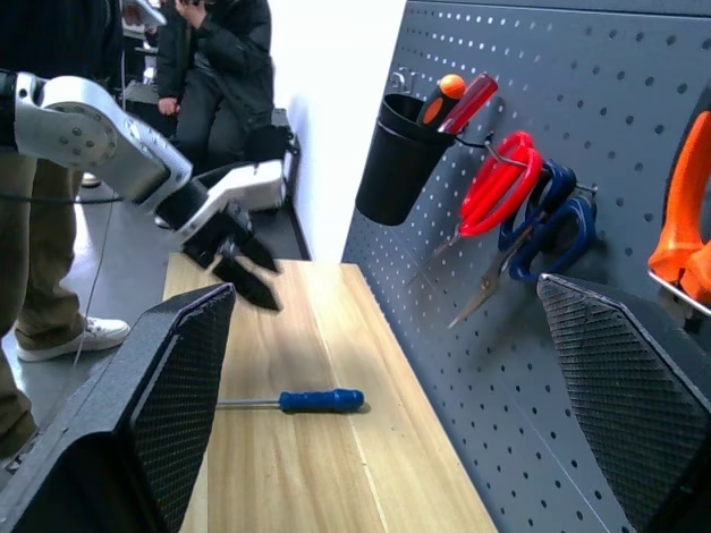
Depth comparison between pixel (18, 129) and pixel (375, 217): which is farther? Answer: Pixel (375, 217)
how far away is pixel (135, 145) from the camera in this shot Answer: 346 millimetres
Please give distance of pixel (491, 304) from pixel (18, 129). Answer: 402 millimetres
